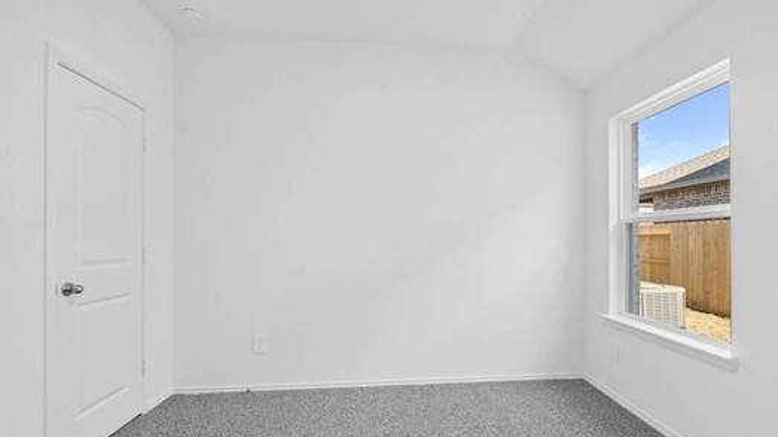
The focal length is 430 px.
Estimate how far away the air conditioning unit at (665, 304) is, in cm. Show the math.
Edges: (639, 305), (686, 305)
True size ≈ 29.0 cm
Size in the image = 686 - 639 = 47 px
Depth = focal length * true size / size in the image = 430 * 29.0 / 47 = 265.3 cm
